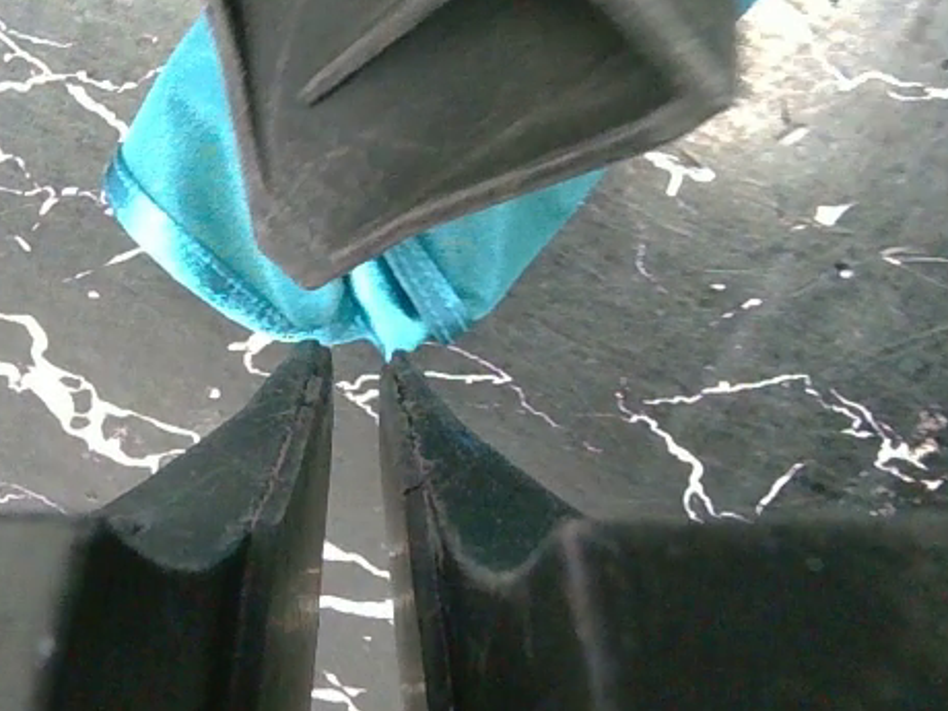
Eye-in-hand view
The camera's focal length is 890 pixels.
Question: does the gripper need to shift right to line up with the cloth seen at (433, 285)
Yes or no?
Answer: yes

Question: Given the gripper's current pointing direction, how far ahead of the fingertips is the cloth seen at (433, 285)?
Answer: 3.1 centimeters

